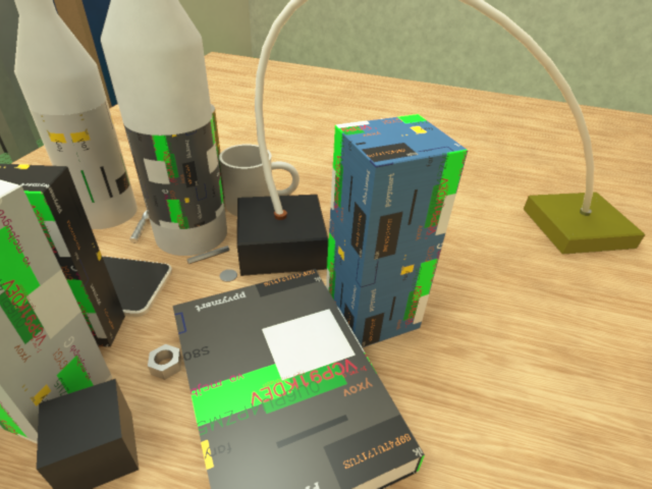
Prompt: How far does the camera sit from the book seen at 289,392? Use m. Digits only.
Response: 0.353

Prompt: Is the surface at 308,476 more distant from the camera than 0.7 m? Write 1 for yes and 0 for no.
Response: 0

Prompt: How long would a straight line from the nut seen at 161,356 to the box seen at 388,221 be? Use m. Digits only.
Response: 0.245

